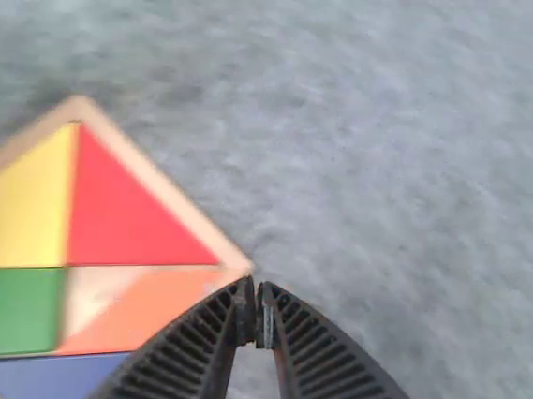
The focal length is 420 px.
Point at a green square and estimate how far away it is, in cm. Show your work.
Pixel: (19, 299)
Edges: (21, 269), (21, 352)
Size in pixels = 352 − 269 = 83 px
Actual size ≈ 3.4 cm
Depth = focal length × actual size / size in pixels = 420 × 3.4 / 83 = 17.2 cm
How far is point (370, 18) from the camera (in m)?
0.273
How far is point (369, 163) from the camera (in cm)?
24.9
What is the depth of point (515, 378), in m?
0.244
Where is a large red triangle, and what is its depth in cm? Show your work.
Pixel: (121, 227)
Edges: (78, 264), (149, 193)
Size in pixels = √((149 − 78)² + (264 − 193)²) = 100 px
Actual size ≈ 4.5 cm
Depth = focal length × actual size / size in pixels = 420 × 4.5 / 100 = 18.9 cm
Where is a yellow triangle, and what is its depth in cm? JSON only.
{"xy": [25, 199], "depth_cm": 18.8}
